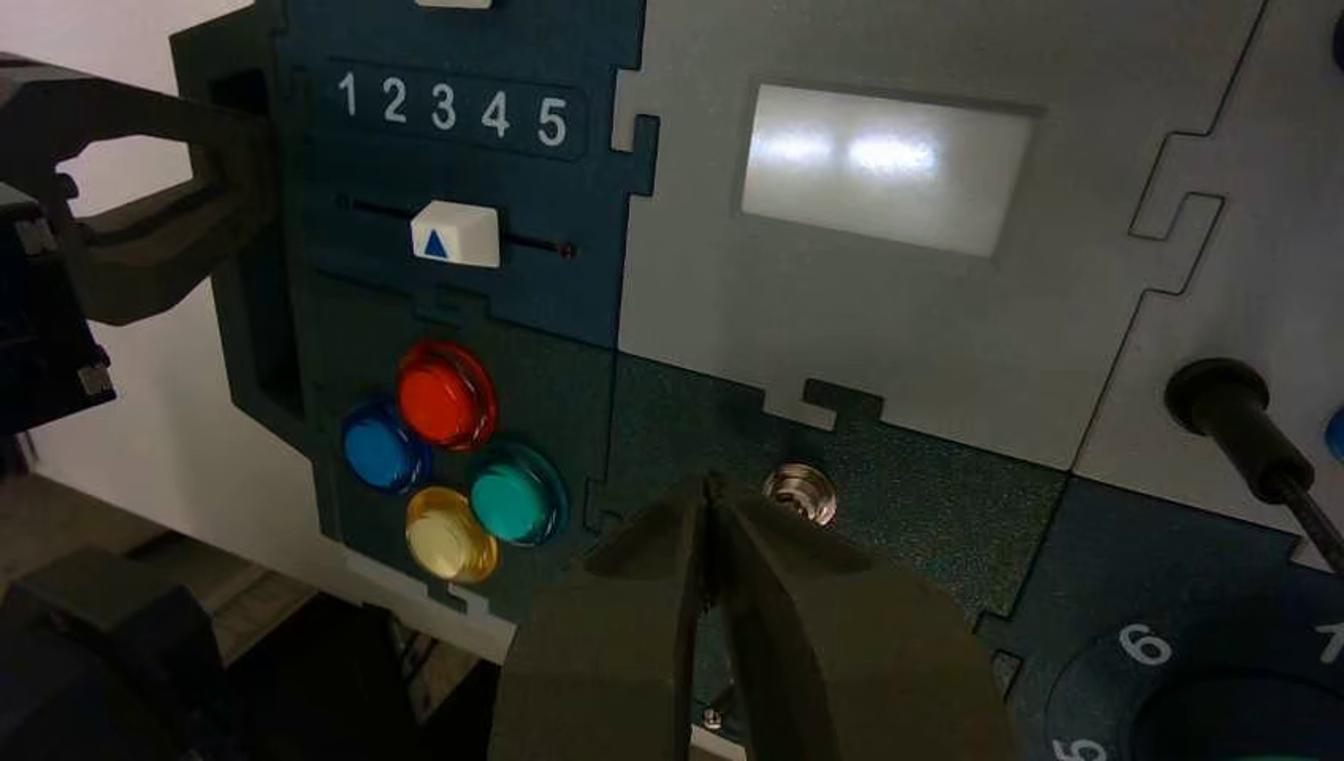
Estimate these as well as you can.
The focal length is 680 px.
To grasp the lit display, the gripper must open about 2.5 cm.
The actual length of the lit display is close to 5.1 cm.
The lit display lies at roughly 12.9 cm from the camera.
